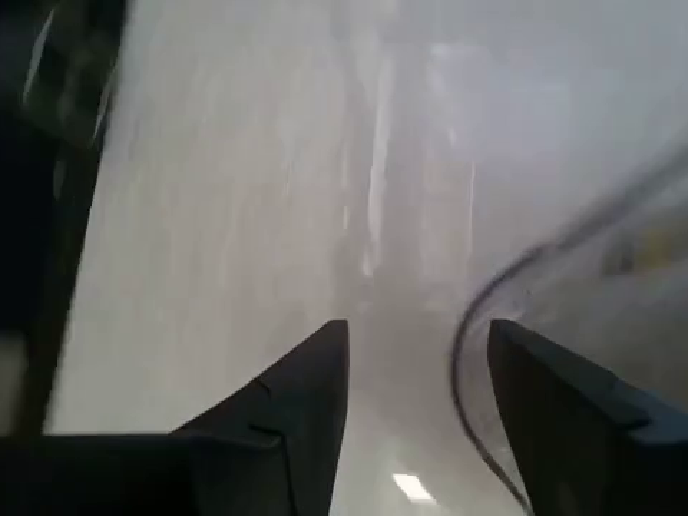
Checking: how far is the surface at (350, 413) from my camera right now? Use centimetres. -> 22.5 cm
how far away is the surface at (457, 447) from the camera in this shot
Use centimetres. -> 21.6 cm
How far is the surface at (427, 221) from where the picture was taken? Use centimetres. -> 23.3 cm
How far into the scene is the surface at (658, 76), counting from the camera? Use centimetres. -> 22.9 cm
